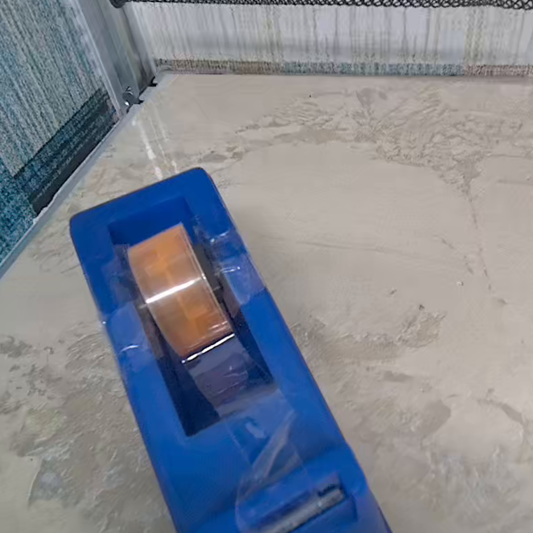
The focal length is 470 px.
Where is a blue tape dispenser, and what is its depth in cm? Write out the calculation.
Location: (233, 403)
Edge pixels: (145, 447), (315, 382)
Apparent size = sqrt((315 - 145)^2 + (447 - 382)^2) = 182 px
True size ≈ 5.1 cm
Depth = focal length * true size / apparent size = 470 * 5.1 / 182 = 13.2 cm
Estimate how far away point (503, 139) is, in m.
0.317
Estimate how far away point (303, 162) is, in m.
0.317
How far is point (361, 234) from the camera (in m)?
0.266
